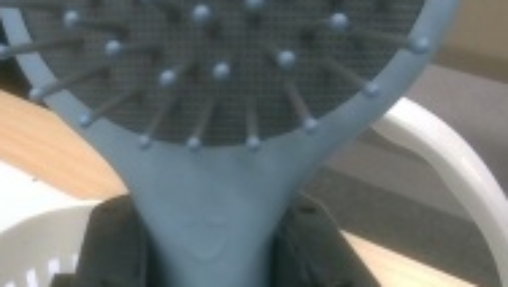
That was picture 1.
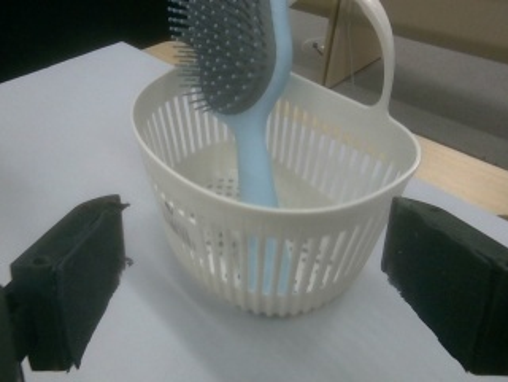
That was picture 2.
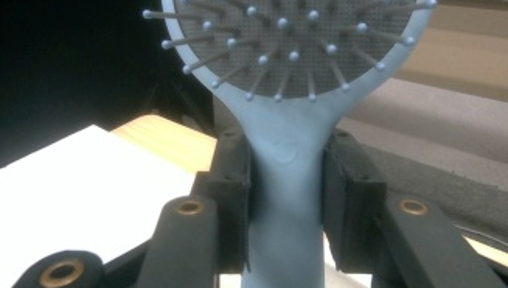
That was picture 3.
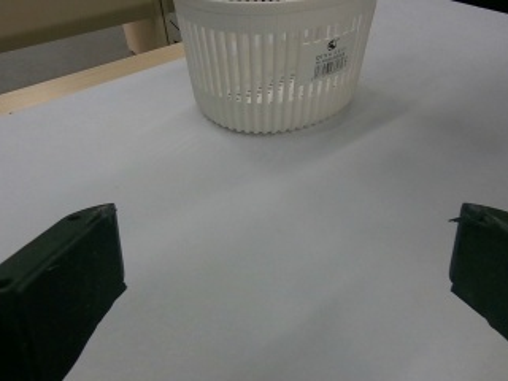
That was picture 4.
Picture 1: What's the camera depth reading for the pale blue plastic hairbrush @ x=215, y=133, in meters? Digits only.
0.087
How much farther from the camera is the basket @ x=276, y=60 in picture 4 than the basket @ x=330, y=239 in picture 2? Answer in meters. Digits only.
0.083
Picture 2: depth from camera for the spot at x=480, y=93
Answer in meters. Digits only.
1.915
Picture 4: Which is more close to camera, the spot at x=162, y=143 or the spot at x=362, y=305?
spot at x=362, y=305
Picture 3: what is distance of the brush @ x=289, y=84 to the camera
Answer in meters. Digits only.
0.085
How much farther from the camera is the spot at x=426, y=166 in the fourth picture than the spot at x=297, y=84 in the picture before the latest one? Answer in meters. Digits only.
0.172
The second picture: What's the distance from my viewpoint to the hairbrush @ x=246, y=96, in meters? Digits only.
0.196
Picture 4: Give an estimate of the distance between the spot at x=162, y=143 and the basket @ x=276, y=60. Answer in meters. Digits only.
0.115
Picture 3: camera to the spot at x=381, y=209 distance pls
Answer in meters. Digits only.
0.075
